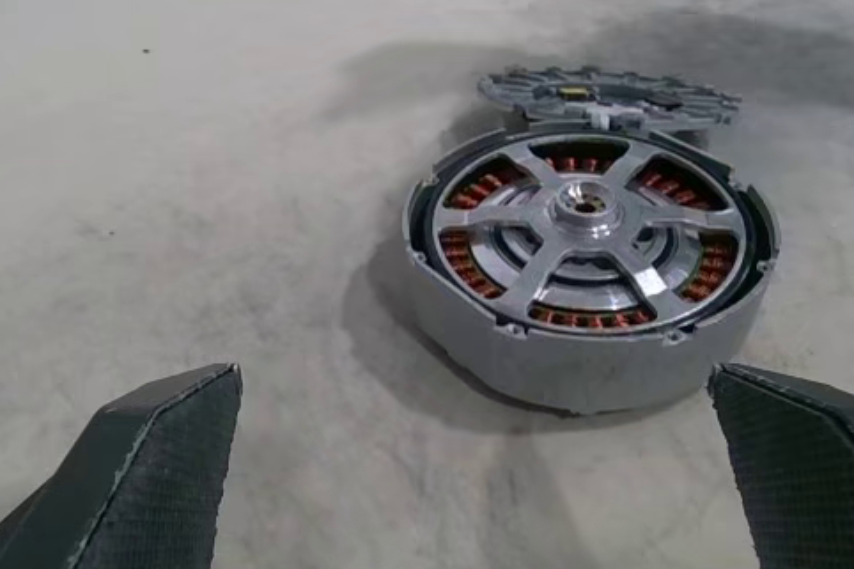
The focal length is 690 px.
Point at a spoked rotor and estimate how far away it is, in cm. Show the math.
Pixel: (590, 238)
Opposite edges: (405, 217), (773, 265)
Size in pixels = sqrt((773 - 405)^2 + (265 - 217)^2) = 371 px
Real size: about 8.0 cm
Depth = focal length * real size / size in pixels = 690 * 8.0 / 371 = 14.9 cm
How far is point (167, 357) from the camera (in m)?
0.16
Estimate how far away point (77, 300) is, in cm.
18.0
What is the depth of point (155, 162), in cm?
22.7
